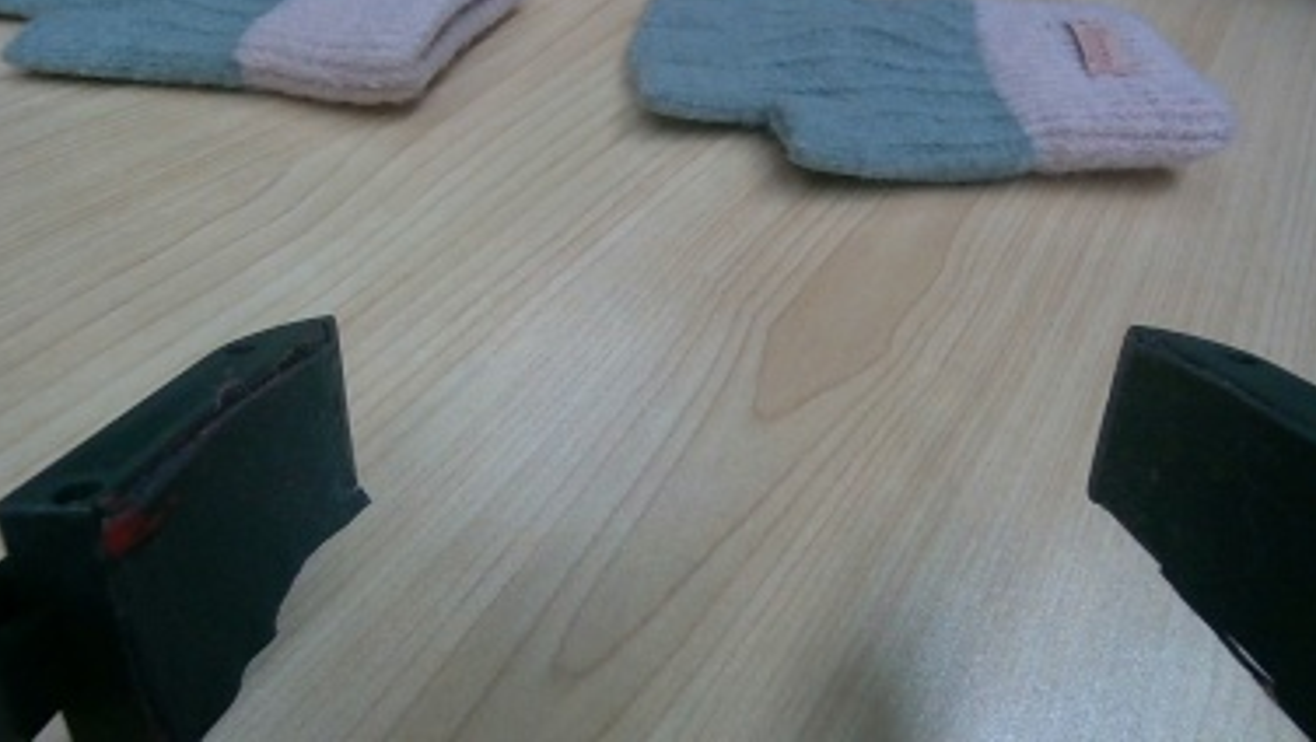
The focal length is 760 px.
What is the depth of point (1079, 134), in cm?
19.4
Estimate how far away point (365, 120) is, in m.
0.204
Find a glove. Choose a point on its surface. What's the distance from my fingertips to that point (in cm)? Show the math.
Where the fingertips would meet: pixel (715, 373), depth ≈ 11.4 cm
Glove: pixel (911, 85), depth ≈ 20.9 cm
Ahead = object depth − fingertip depth = 20.9 − 11.4 = 9.5 cm
Right of the fingertips ≈ 6.2 cm
Down from the fingertips ≈ -7.3 cm
Straight-line distance = √(ahead² + right² + down²) = √(9.5² + 6.2² + (-7.3)²) = 13.5 cm
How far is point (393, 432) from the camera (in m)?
0.138
